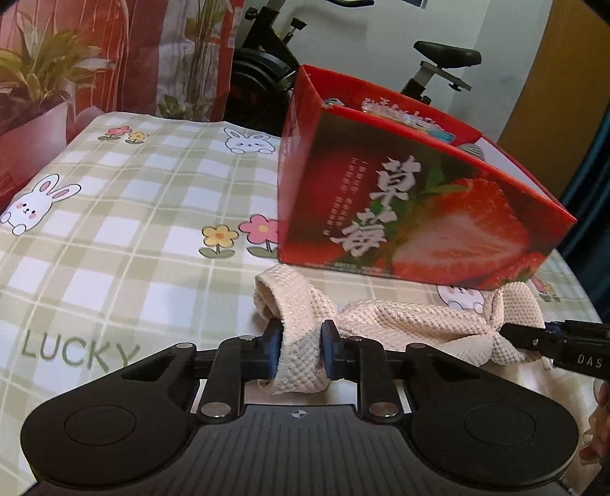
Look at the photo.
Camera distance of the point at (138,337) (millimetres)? Approx. 153 millimetres.
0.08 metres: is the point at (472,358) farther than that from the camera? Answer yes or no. Yes.
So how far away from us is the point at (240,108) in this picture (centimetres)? Approx. 95.5 centimetres.
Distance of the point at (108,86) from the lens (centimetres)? Approx. 35.4 centimetres.
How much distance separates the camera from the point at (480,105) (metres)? Approx. 0.803 metres.
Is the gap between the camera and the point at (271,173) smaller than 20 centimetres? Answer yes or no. No.
